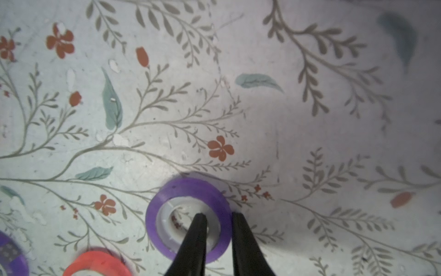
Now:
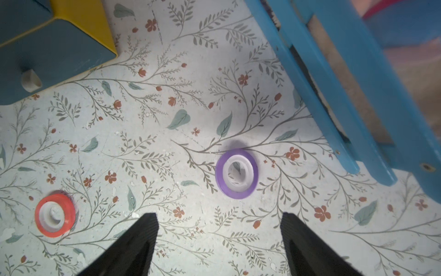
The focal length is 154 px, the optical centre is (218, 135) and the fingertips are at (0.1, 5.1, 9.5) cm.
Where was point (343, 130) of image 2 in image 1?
out of view
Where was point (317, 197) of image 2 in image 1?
out of view
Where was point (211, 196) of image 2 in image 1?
[309, 122]
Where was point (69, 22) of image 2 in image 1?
out of view
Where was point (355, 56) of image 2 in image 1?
out of view
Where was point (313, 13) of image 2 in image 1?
out of view
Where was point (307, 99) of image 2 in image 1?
out of view
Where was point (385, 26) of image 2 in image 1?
out of view
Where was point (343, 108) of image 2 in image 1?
out of view
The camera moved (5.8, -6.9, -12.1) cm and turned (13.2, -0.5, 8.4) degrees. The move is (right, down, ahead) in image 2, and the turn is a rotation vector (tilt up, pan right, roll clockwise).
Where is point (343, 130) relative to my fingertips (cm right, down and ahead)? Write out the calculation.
In image 1: out of view, so can't triangulate
Estimated depth ~ 14.9 cm
Right of the camera = (x - centre x) * depth / focal length = (343 - 218) * 14.9 / 154 = 12.1 cm
Down from the camera = (y - centre y) * depth / focal length = (130 - 135) * 14.9 / 154 = -0.5 cm
From the fingertips = (right, down, depth) - fingertips = (12.1, -0.5, 14.9) - (0.1, 5.1, 9.5) = (12.0, -5.6, 5.4) cm
Between the fingers? no
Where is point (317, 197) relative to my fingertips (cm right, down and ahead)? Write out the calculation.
In image 1: out of view, so can't triangulate
Estimated depth ~ 19.0 cm
Right of the camera ~ 12.2 cm
Down from the camera ~ 7.1 cm
From the fingertips = (right, down, depth) - fingertips = (12.2, 7.1, 19.0) - (0.1, 5.1, 9.5) = (12.1, 2.0, 9.5) cm
Between the fingers? no
